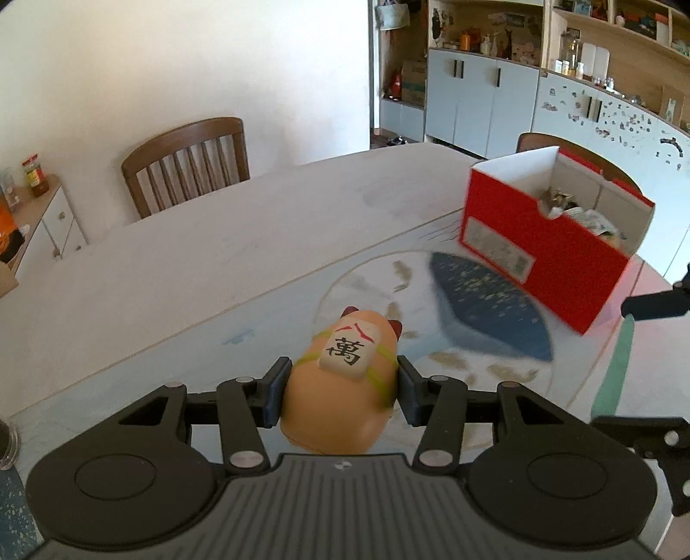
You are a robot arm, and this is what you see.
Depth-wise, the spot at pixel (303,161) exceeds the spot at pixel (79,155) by 22 inches.
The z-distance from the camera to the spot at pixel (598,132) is 51 inches.
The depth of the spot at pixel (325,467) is 2 inches.
